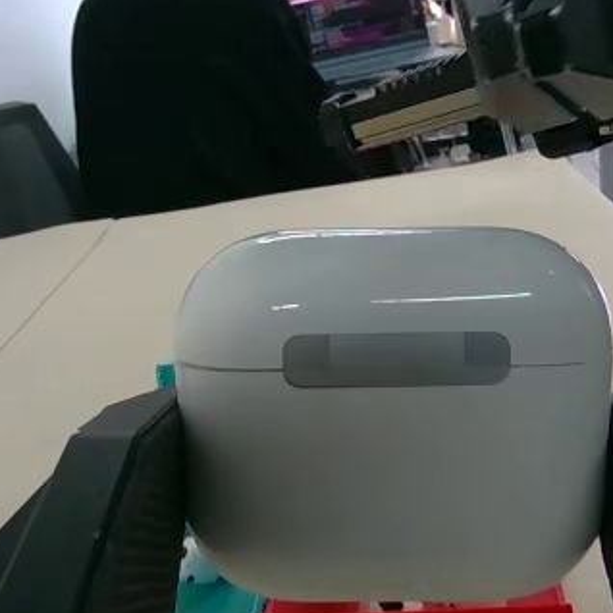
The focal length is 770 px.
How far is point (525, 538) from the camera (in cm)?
8.7
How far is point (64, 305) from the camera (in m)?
0.561
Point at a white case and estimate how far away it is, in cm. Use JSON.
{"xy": [392, 392], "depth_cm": 8.4}
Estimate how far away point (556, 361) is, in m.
0.083
